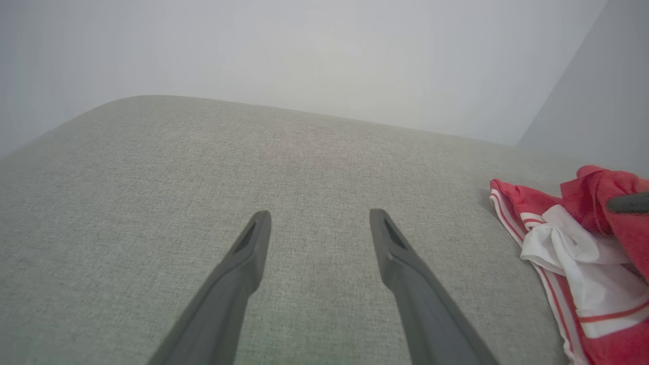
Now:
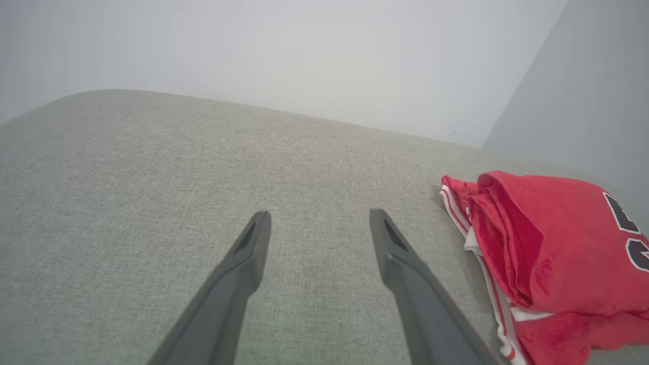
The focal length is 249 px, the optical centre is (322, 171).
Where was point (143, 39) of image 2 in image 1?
[175, 45]
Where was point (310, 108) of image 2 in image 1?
[338, 109]
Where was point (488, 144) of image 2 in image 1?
[524, 142]
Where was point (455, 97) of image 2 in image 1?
[490, 93]
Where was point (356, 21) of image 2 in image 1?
[387, 18]
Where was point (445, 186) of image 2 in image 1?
[495, 190]
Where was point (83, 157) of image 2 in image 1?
[130, 164]
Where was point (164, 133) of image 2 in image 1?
[204, 139]
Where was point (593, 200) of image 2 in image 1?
out of view
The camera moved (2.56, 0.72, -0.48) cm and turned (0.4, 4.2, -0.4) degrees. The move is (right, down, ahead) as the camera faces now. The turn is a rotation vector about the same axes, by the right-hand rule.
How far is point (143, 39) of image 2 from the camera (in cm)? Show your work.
Match in image 1: (175, 45)
Lens distortion: small
With the camera's turn undone = (175, 45) rotated by (-0.4, -4.2, 0.4) degrees = (151, 40)
Disparity in x = 151 - 143 = 8 px, too small to triangulate
Depth ~ 51.4 cm
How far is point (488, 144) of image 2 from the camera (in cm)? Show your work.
Match in image 1: (524, 142)
Lens distortion: small
With the camera's turn undone = (524, 142) rotated by (-0.4, -4.2, 0.4) degrees = (495, 147)
Disparity in x = 495 - 488 = 7 px, too small to triangulate
Depth ~ 66.7 cm
